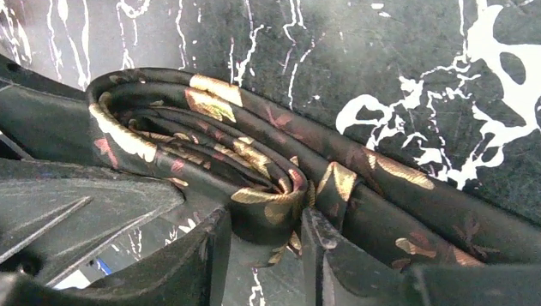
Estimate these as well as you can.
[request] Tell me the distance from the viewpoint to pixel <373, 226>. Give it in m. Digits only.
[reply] 0.130
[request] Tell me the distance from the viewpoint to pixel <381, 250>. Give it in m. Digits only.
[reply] 0.129
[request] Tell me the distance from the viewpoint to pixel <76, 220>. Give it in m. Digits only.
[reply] 0.154
